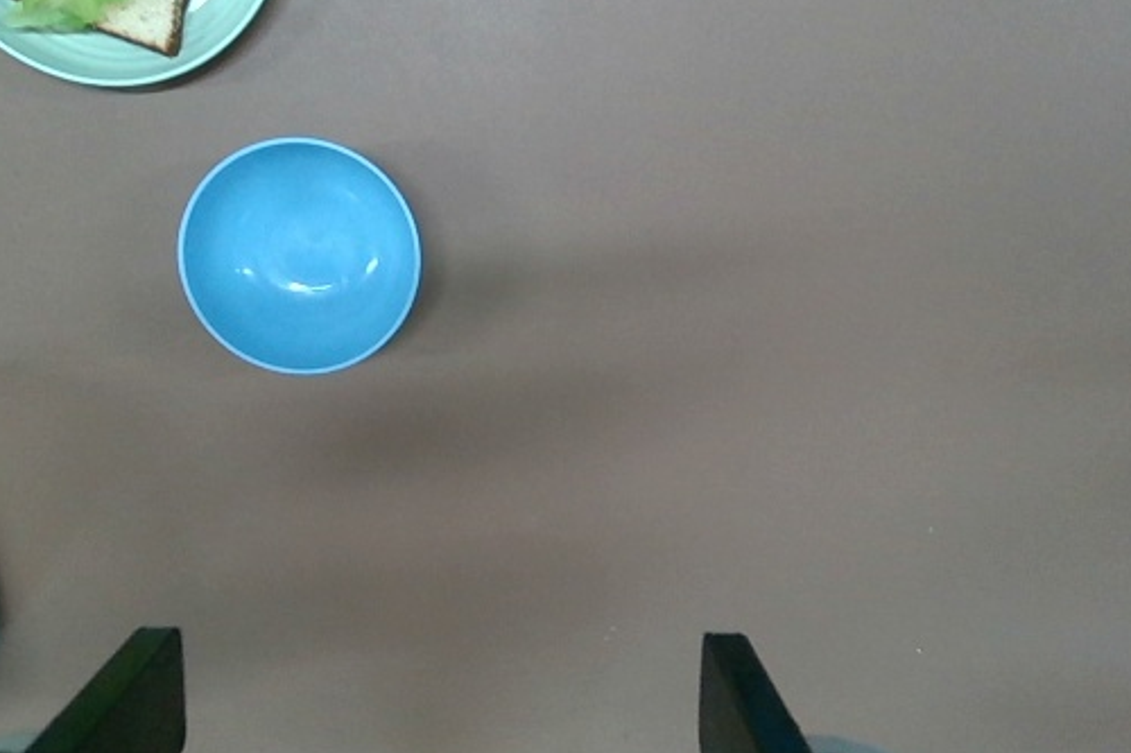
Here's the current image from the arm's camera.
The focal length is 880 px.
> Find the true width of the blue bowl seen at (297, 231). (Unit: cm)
13.2 cm
